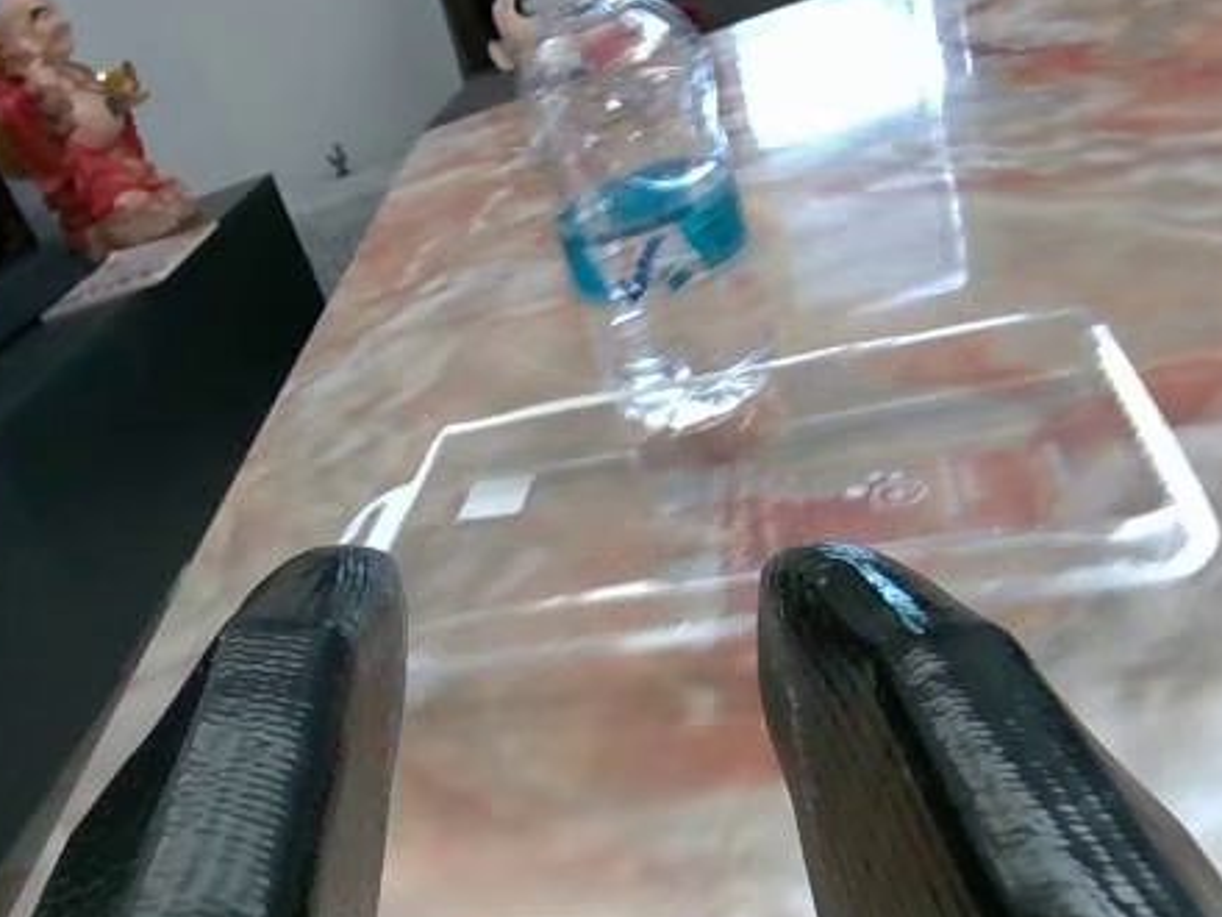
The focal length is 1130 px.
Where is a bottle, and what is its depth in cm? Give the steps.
Location: (617, 73)
Edges: (559, 189), (726, 147)
Size in the image = sqrt((726 - 559)^2 + (189 - 147)^2) = 172 px
True size ≈ 4.5 cm
Depth = focal length * true size / size in the image = 1130 * 4.5 / 172 = 29.6 cm
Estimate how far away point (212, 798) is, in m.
0.061
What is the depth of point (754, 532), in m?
0.271
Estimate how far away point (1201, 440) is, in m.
0.247
